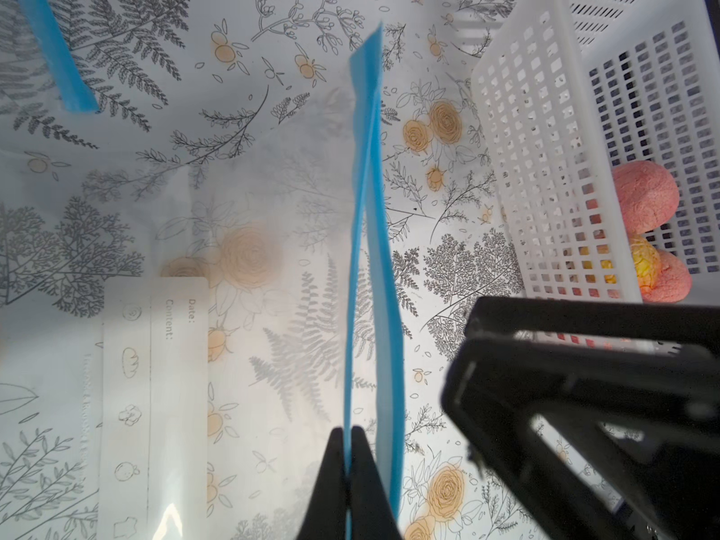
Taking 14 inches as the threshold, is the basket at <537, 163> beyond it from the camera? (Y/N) N.
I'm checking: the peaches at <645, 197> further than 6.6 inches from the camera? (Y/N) Y.
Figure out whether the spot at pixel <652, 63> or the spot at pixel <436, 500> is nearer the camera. spot at pixel <436, 500>
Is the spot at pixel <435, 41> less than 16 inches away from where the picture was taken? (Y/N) Y.
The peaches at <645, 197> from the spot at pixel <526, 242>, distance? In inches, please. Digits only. 5.5
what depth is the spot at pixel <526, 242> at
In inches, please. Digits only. 11.7
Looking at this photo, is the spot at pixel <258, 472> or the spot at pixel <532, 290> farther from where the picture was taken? spot at pixel <532, 290>
